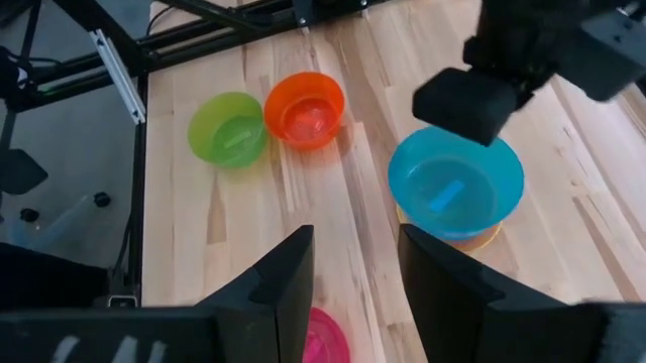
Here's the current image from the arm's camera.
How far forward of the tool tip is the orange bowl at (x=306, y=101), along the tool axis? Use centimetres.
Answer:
43.2 cm
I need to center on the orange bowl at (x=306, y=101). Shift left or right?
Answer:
Left
